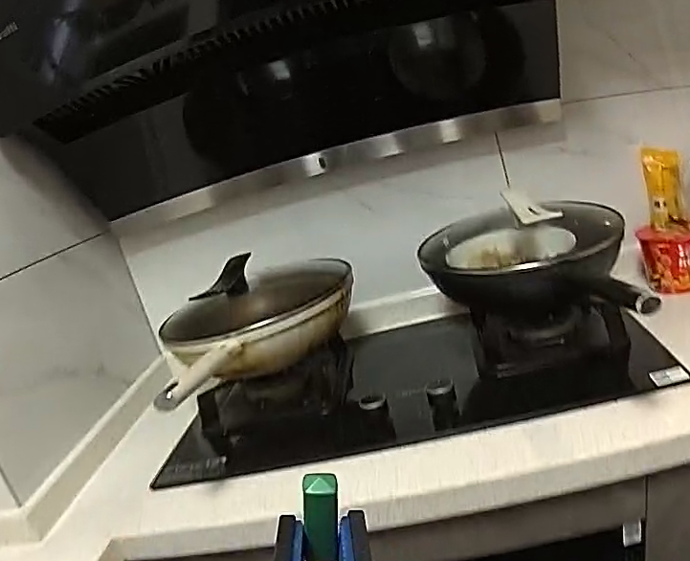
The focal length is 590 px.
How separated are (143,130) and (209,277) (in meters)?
0.36

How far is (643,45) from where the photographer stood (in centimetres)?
100.5

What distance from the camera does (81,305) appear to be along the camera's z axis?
1.01 meters

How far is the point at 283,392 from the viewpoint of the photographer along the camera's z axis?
92.2 cm

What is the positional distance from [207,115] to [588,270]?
0.66 meters

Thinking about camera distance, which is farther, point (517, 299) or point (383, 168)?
point (383, 168)

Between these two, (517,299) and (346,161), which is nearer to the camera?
(517,299)

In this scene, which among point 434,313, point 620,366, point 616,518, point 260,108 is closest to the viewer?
point 616,518

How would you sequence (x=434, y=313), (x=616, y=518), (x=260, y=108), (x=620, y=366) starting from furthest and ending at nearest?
(x=434, y=313) > (x=260, y=108) > (x=620, y=366) > (x=616, y=518)

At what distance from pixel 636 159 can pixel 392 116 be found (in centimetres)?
49.4

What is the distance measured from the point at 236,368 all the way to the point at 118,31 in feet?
1.71

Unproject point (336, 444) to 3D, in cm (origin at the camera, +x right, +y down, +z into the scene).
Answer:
(-1.1, 21.5, 76.1)

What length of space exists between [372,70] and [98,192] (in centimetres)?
55.5

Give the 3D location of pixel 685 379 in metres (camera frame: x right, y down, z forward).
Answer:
(0.434, 0.108, 0.657)

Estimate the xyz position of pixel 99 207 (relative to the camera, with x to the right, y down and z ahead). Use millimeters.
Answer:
(-477, -157, 1092)

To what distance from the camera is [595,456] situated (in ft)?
1.93

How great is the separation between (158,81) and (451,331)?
0.66 m

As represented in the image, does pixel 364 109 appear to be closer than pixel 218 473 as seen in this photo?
No

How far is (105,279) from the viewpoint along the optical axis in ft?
3.66

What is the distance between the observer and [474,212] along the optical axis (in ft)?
3.68

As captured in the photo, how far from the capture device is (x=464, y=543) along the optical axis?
2.097ft

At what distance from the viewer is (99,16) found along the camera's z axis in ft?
2.41

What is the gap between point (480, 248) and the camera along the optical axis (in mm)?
968
